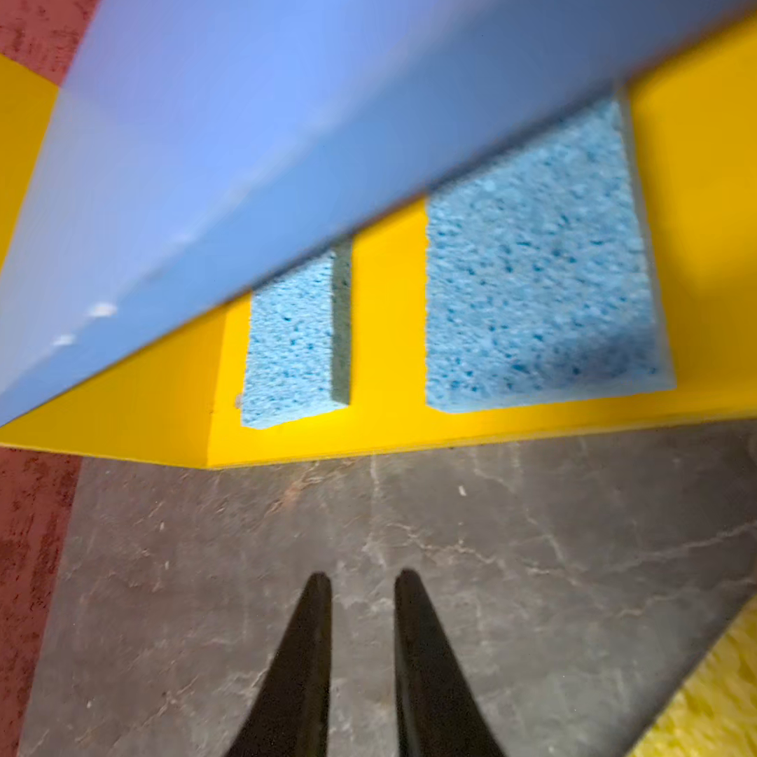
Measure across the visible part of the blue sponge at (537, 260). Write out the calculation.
Actual size ~ 7.4 cm
Endpoints: (426, 280), (647, 241)
Size in the image = sqrt((647 - 426)**2 + (280 - 241)**2) = 224 px
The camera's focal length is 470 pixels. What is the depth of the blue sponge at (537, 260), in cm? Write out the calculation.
Depth = focal length * actual size / size in the image = 470 * 7.4 / 224 = 15.5 cm
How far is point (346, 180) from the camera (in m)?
0.044
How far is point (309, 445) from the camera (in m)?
0.235
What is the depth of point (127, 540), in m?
0.389
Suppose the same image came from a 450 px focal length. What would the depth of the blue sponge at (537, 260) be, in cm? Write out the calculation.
Depth = focal length * actual size / size in the image = 450 * 7.4 / 224 = 14.9 cm
